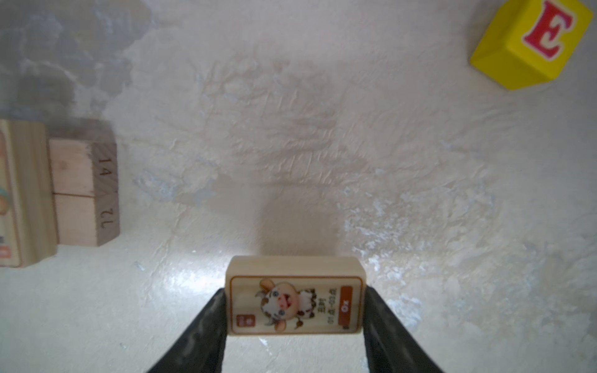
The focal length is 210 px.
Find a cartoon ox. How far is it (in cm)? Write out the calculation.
Position in the image: (287, 303)
Edge pixels: (260, 303), (314, 313)
Size in pixels = √((314 - 260)² + (313 - 303)²) = 55 px
Actual size ≈ 2.3 cm
Depth = focal length · actual size / size in pixels = 210 · 2.3 / 55 = 8.8 cm
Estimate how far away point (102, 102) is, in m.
0.11
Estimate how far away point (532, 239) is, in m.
0.12
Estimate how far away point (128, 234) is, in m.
0.12
